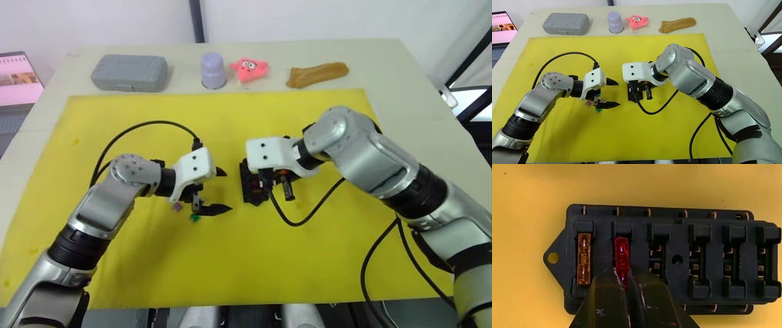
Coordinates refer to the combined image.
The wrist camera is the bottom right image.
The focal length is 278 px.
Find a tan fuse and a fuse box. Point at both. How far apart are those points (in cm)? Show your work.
Tan fuse: at (585, 259), depth ≈ 10.3 cm
Fuse box: at (671, 262), depth ≈ 10.8 cm
Offset in the image plane ≈ 3.4 cm
Depth offset = 10.8 - 10.3 = 0.5 cm
Total distance = √(offset in the image plane² + depth offset²) = √(3.4² + 0.5²) = 3.4 cm
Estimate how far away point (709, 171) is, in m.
0.14
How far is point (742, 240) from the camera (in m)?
0.11
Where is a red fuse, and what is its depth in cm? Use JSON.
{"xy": [622, 253], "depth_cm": 10.4}
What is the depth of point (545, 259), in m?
0.12
